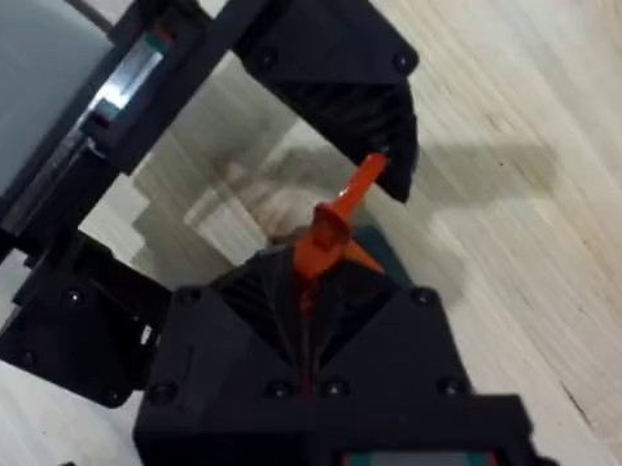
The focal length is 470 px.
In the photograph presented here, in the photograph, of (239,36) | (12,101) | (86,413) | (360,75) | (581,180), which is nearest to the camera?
(12,101)

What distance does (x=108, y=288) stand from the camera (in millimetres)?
170

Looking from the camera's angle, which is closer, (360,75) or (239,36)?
(239,36)

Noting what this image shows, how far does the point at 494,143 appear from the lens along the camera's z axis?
274 mm

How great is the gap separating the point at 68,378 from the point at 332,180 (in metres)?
0.171

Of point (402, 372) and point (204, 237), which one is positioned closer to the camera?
point (402, 372)

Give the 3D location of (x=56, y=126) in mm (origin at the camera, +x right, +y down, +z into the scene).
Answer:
(-68, -29, 125)

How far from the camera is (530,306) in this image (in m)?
0.282

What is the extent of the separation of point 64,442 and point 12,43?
290mm

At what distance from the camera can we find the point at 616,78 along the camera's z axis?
0.876ft

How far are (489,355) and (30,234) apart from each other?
25.0cm

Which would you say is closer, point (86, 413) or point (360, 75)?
point (360, 75)

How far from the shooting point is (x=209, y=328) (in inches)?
5.11

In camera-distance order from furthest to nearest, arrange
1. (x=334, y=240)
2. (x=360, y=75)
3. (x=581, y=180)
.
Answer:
(x=581, y=180)
(x=334, y=240)
(x=360, y=75)

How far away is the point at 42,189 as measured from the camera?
136 millimetres

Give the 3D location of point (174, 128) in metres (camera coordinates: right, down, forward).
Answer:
(-0.082, -0.063, 0.282)

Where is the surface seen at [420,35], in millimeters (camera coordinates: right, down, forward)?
(62, -113, 270)

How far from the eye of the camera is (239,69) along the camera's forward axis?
0.277 meters

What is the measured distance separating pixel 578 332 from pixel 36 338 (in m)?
0.280

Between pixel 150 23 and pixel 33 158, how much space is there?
0.049 m

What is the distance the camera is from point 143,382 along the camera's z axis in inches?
7.39

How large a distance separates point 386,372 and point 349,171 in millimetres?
179

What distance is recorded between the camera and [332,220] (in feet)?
0.638
